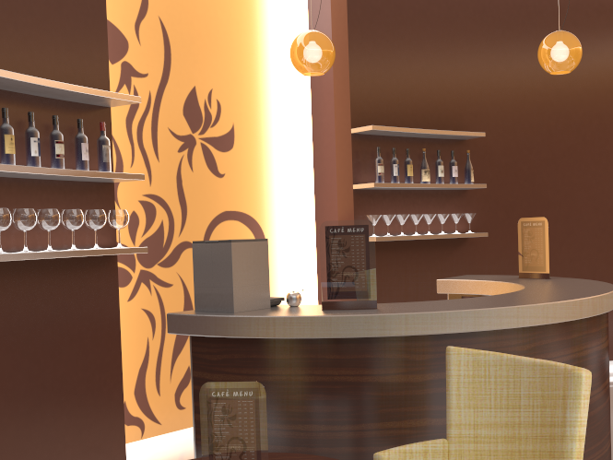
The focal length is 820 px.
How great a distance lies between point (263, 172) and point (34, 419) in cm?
309

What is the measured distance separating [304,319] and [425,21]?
4.23 meters

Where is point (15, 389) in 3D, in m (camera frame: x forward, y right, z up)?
(4.30, -1.50, -0.82)

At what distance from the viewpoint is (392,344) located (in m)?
3.57

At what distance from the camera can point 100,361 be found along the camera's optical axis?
482 cm

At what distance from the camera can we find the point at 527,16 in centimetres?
756

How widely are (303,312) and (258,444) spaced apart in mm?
1240

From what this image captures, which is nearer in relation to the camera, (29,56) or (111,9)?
(29,56)

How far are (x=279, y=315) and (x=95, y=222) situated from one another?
4.96 feet

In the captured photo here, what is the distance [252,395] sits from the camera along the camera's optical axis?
98.5 inches

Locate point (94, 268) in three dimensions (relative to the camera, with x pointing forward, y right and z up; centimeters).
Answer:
(482, -122, -23)

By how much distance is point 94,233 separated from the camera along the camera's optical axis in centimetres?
483

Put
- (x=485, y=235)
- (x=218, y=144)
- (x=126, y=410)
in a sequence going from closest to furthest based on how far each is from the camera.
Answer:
1. (x=126, y=410)
2. (x=218, y=144)
3. (x=485, y=235)

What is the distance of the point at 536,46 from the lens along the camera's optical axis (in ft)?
24.9

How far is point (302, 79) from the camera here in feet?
23.8

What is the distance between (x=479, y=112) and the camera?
24.0ft

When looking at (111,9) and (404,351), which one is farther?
(111,9)

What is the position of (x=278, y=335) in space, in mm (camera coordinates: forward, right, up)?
(3605, -121, -464)

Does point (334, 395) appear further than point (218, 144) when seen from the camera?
No

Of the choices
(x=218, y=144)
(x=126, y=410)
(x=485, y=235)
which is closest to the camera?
(x=126, y=410)

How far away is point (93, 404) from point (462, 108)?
4.15 meters

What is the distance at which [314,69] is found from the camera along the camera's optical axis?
17.5 ft

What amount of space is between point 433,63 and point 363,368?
4.15m
